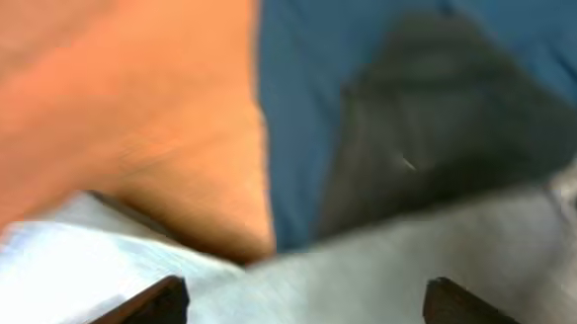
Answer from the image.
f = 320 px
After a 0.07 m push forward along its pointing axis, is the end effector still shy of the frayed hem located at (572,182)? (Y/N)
Y
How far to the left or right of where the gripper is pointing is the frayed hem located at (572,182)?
right by 0.157 m
